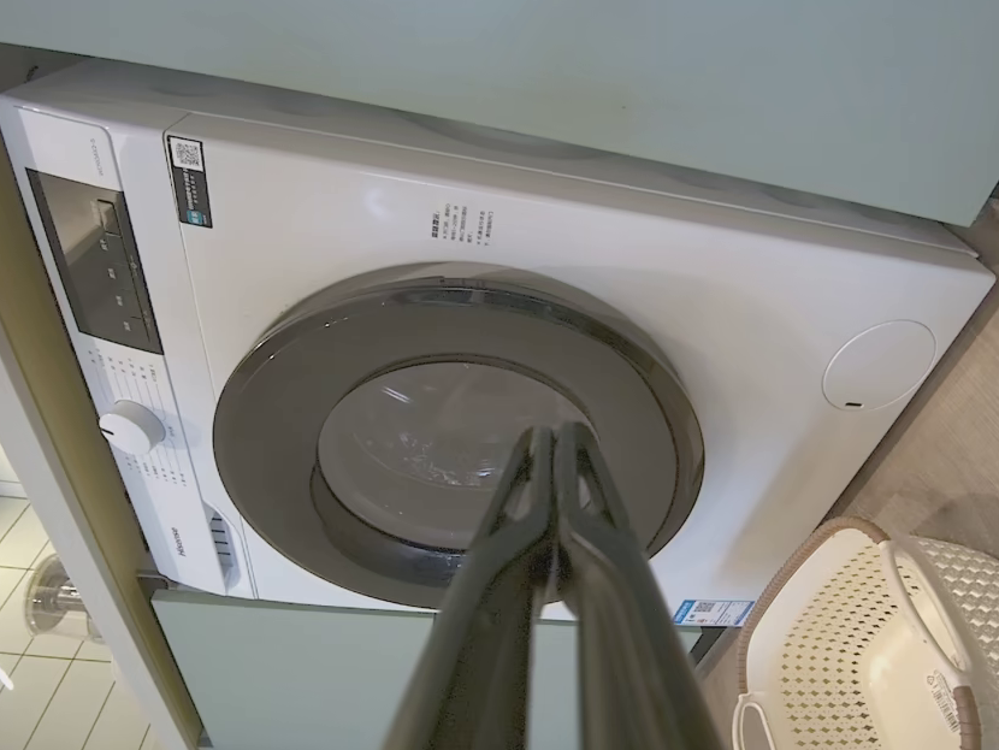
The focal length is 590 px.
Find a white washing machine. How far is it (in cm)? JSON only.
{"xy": [373, 287], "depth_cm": 46.7}
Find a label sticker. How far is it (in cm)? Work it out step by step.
Position in the image: (185, 151)
Edge pixels: (184, 139), (195, 224)
Span in the image = sqrt((195 - 184)^2 + (224 - 139)^2) = 86 px
Actual span ≈ 6.3 cm
Depth = focal length * actual span / span in the image = 590 * 6.3 / 86 = 43.2 cm
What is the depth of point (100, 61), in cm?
45.8
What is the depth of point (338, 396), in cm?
54.5
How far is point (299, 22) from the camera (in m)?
0.382
